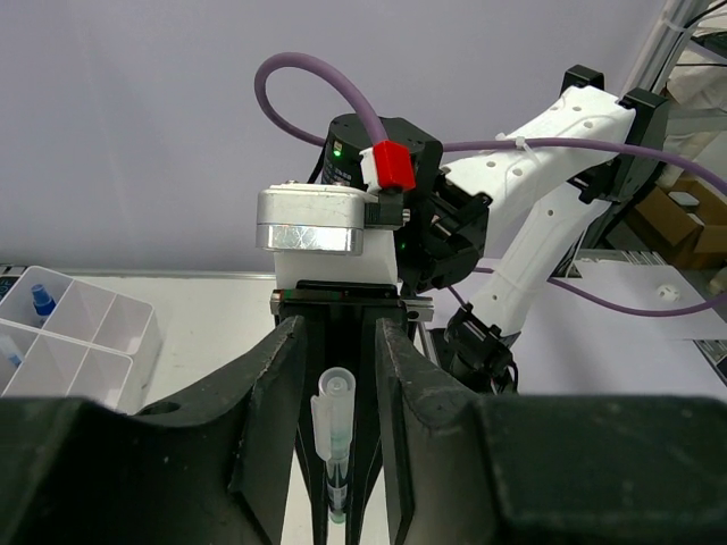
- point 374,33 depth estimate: 59.8 centimeters
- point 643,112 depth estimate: 38.0 centimeters
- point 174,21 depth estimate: 56.9 centimeters
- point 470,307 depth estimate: 57.5 centimeters
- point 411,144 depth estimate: 25.4 centimeters
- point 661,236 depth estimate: 218.1 centimeters
